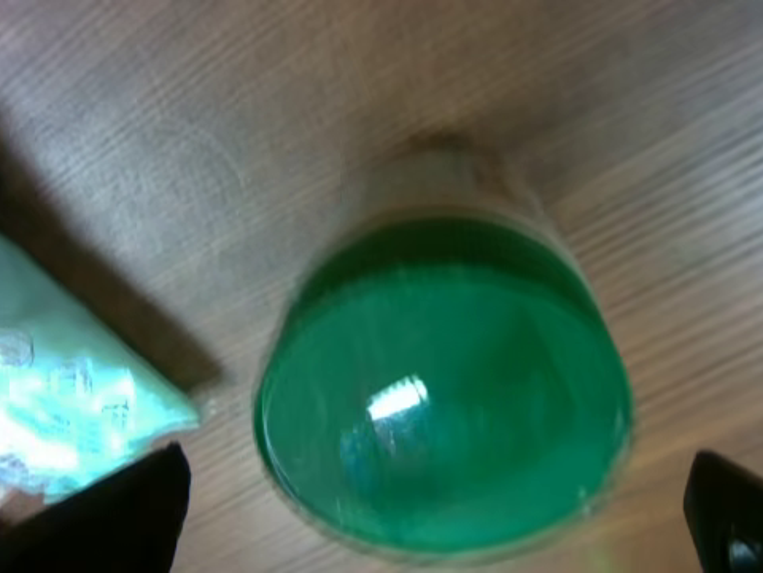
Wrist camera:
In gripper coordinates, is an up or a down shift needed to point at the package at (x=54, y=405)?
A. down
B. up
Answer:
A.
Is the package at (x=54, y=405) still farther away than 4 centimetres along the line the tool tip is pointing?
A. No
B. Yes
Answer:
B.
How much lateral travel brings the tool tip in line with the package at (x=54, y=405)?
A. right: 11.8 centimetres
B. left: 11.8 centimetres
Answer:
B.
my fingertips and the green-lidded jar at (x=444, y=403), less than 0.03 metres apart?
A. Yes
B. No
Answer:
A.
